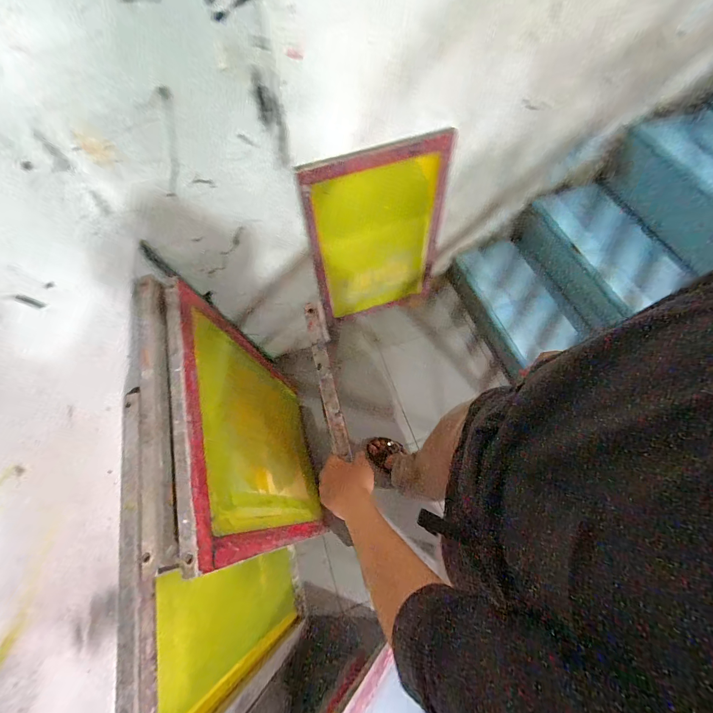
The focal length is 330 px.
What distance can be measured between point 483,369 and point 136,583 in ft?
4.190

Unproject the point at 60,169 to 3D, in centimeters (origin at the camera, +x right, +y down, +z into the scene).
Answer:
(-49.8, -31.4, 56.1)

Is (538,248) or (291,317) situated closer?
(291,317)

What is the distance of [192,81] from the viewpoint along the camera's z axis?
1.763 ft

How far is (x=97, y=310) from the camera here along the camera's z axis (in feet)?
1.748

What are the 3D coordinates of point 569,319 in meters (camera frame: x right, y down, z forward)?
(0.831, -0.143, 1.297)

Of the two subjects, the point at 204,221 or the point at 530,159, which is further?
the point at 530,159

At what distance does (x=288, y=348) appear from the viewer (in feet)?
4.155

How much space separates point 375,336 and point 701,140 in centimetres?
125.2

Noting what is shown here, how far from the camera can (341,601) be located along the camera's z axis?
3.234 feet

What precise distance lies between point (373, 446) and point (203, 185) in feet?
3.038

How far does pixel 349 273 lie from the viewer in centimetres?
126.3

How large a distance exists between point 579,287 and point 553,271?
0.367ft

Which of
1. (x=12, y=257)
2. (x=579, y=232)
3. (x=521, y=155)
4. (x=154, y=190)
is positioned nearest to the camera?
(x=12, y=257)

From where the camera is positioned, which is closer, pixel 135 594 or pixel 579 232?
pixel 135 594

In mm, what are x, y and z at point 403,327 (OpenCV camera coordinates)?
(202, -126, 1426)

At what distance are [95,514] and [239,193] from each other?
0.640 meters

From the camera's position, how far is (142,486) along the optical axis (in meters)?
0.490

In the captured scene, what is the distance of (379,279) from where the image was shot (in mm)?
1334

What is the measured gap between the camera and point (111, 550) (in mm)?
436

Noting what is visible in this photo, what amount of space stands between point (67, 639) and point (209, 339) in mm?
515

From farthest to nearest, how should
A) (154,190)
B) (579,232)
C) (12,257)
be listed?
(579,232) → (154,190) → (12,257)

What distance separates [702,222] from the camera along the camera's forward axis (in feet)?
3.730
